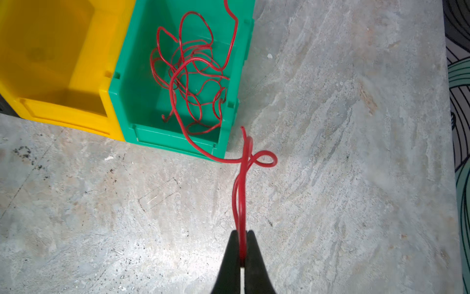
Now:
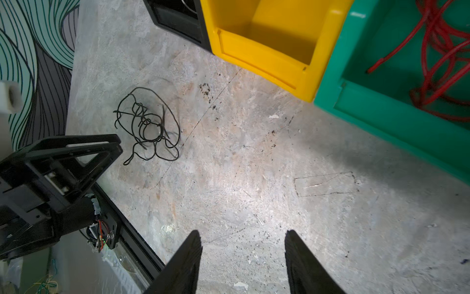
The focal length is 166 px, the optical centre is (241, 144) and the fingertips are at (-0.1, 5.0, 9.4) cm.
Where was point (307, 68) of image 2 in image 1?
[108, 119]
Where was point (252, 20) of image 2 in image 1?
[68, 87]
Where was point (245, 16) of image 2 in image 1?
[55, 85]
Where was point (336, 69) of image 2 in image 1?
[122, 118]
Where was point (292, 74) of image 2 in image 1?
[103, 125]
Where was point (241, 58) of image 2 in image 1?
[57, 119]
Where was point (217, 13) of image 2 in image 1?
[12, 86]
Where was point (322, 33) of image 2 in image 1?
[102, 101]
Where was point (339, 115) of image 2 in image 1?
[147, 145]
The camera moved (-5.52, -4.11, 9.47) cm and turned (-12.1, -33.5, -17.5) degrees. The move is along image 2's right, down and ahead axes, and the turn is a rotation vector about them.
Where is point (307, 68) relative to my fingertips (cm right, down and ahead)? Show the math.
Same point in image 1: (108, 119)
Lens distortion: small
Without the rotation = (108, 119) rotated by (12.1, 33.5, 17.5) degrees = (237, 70)
Parallax in x = 237 − 307 = -70 px
Pixels from centre = 237 − 241 = -4 px
Depth = (focal length × move right − pixels from centre × move ahead) ÷ parallax = (166 × (-5.52) − (-4) × 9.47) ÷ (-70) = (-916.32 − (-37.88)) ÷ (-70) = -878.44 ÷ (-70) = 12.5 cm
Right of the camera ≈ 4.9 cm
Down from the camera ≈ -5.4 cm
Offset = (right, down, depth) − fingertips = (4.9, -5.4, 12.5) − (-0.1, 5.0, 9.4) = (5.0, -10.4, 3.1) cm
Would closing now pinch that exact spot? no
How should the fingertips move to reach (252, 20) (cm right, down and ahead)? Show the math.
Same point in image 1: (68, 87)
Lens distortion: small
Without the rotation = (68, 87) rotated by (12.1, 33.5, 17.5) degrees = (217, 40)
Parallax in x = 217 − 252 = -35 px
Pixels from centre = 217 − 241 = -24 px
Depth = (focal length × move right − pixels from centre × move ahead) ÷ parallax = (166 × (-5.52) − (-24) × 9.47) ÷ (-35) = (-916.32 − (-227.28)) ÷ (-35) = -689.04 ÷ (-35) = 19.7 cm
Right of the camera ≈ 1.3 cm
Down from the camera ≈ -13.9 cm
Offset = (right, down, depth) − fingertips = (1.3, -13.9, 19.7) − (-0.1, 5.0, 9.4) = (1.4, -18.9, 10.3) cm
Would closing now pinch that exact spot? no
